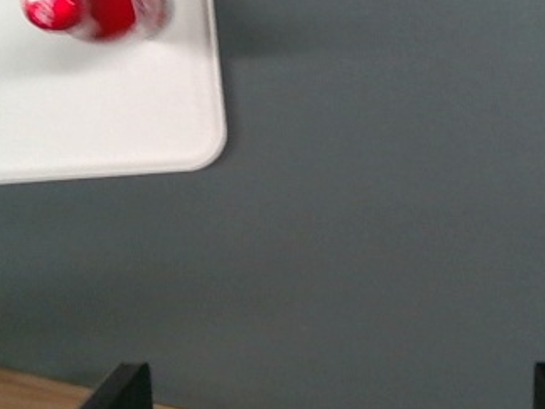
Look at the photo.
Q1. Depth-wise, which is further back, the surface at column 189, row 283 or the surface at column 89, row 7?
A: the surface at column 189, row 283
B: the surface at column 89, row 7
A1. A: the surface at column 189, row 283

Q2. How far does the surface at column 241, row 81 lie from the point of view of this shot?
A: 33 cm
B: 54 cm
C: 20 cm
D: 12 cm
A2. B: 54 cm

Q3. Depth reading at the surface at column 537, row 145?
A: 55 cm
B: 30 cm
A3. A: 55 cm

